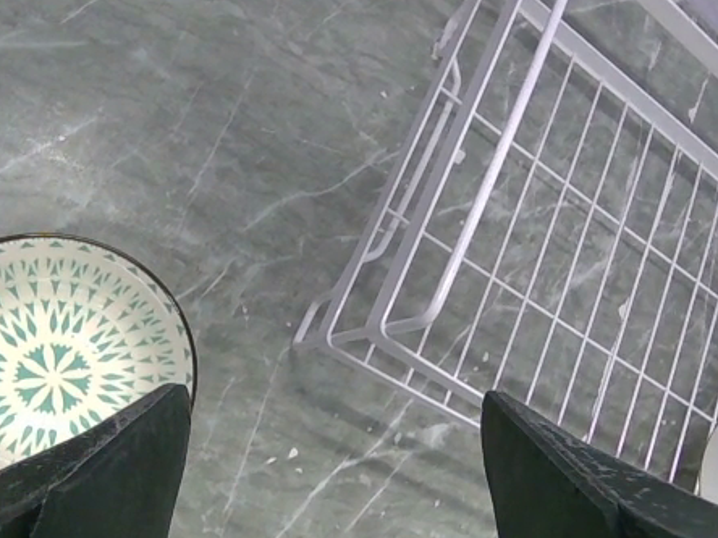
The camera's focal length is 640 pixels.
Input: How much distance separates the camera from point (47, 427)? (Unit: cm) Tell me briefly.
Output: The depth of point (47, 427) is 28.1 cm.
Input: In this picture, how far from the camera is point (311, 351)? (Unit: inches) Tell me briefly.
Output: Relative to the camera, point (311, 351) sits at a depth of 14.1 in.
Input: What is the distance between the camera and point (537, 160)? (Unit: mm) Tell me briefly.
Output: Measured from the camera, point (537, 160) is 458 mm away.
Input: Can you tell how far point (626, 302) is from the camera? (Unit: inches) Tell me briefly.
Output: The distance from the camera to point (626, 302) is 18.9 in.
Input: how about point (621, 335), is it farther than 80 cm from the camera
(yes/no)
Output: no
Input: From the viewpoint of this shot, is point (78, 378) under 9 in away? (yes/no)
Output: no
